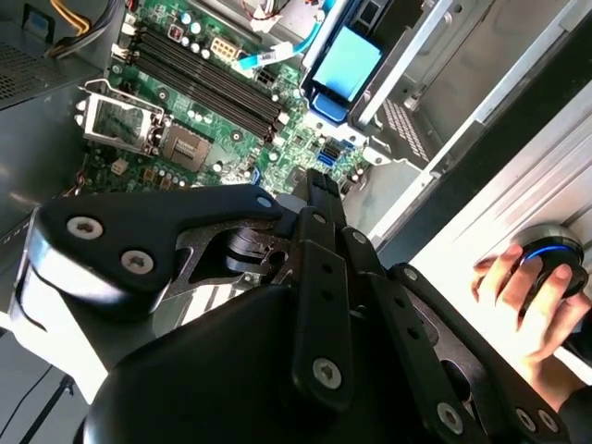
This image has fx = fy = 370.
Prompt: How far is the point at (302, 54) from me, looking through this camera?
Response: 30.1 cm

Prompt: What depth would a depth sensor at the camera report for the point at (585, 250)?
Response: 38.8 cm

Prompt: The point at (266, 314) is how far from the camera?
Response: 7.9 cm

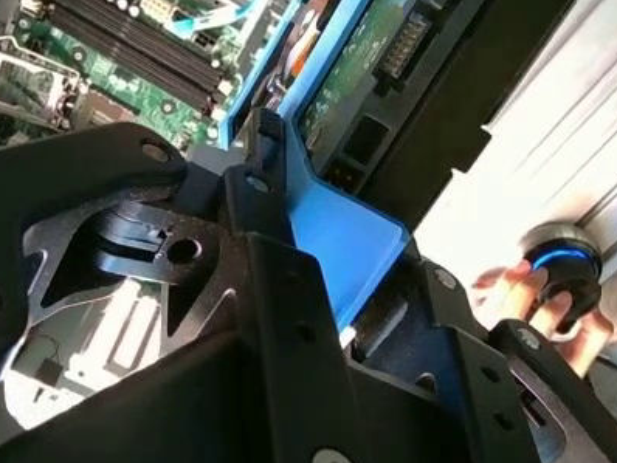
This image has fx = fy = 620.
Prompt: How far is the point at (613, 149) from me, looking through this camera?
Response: 48.0 cm

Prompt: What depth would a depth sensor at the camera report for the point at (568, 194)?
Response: 50.2 cm

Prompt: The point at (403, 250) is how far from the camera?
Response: 13.4 cm

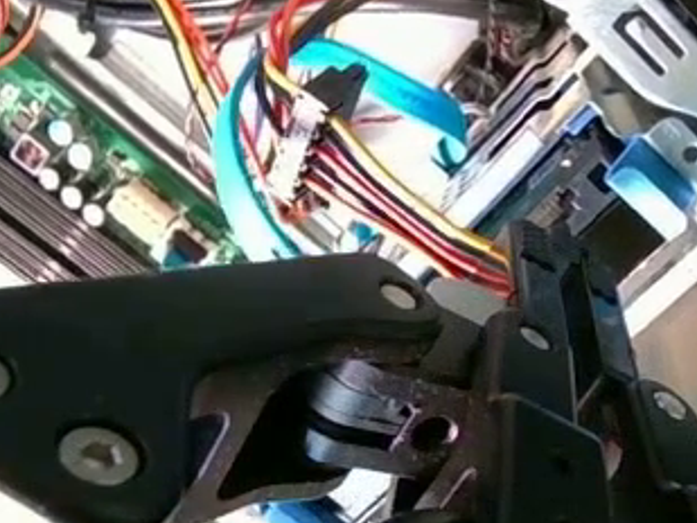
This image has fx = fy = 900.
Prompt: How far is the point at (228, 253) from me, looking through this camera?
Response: 33.1 cm

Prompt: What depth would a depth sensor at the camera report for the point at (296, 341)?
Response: 9.9 cm

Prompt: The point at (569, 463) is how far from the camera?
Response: 9.0 cm

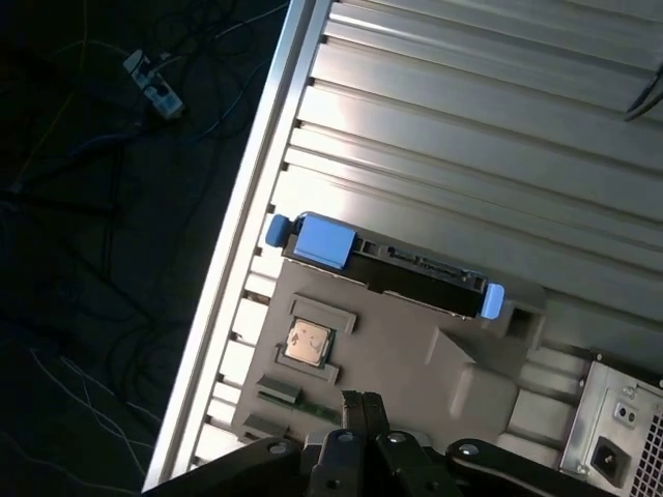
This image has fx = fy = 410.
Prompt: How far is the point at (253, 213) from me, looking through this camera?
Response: 37.0 cm

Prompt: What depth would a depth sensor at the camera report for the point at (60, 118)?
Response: 127.2 cm

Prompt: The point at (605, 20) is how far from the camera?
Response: 34.1 cm

